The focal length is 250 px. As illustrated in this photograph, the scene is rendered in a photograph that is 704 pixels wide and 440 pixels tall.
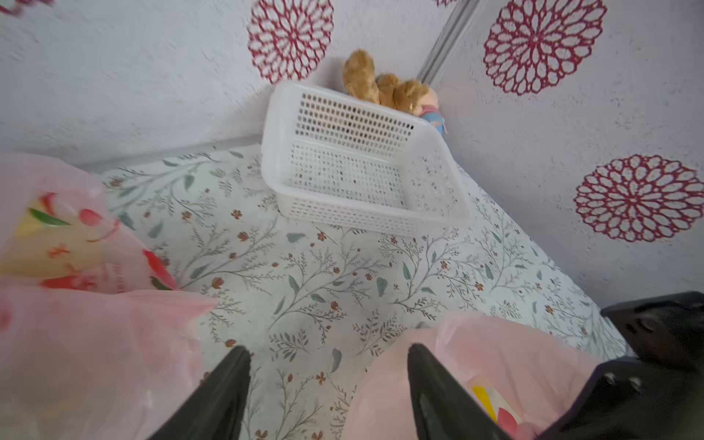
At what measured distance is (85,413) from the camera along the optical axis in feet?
0.510

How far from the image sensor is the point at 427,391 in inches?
2.94

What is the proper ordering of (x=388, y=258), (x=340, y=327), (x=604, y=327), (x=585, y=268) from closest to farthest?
(x=340, y=327)
(x=388, y=258)
(x=604, y=327)
(x=585, y=268)

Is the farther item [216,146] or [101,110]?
[216,146]

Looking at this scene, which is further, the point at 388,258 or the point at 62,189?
the point at 388,258

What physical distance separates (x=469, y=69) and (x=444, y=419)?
2.607 feet

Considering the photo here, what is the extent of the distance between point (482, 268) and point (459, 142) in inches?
15.82

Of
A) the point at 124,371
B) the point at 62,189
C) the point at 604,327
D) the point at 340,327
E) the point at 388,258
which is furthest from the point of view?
the point at 604,327

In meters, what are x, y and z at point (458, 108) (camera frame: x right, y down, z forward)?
(0.356, -0.294, 0.703)

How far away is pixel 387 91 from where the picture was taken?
0.552 meters

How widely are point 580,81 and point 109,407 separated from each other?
0.832 m

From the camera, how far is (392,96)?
1.809 ft

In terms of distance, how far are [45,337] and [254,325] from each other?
182mm

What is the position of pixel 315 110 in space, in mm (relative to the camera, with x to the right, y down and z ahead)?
(-38, -197, 484)

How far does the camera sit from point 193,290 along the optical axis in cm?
31.0

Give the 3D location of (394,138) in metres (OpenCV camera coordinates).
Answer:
(0.131, -0.163, 0.539)

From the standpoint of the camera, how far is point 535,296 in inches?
19.02

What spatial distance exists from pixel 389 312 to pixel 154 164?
1.385 feet

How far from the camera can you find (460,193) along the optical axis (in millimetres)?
430

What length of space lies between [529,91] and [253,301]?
28.32 inches

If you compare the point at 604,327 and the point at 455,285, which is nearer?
the point at 455,285

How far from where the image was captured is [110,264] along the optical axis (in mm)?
245

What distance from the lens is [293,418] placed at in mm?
272
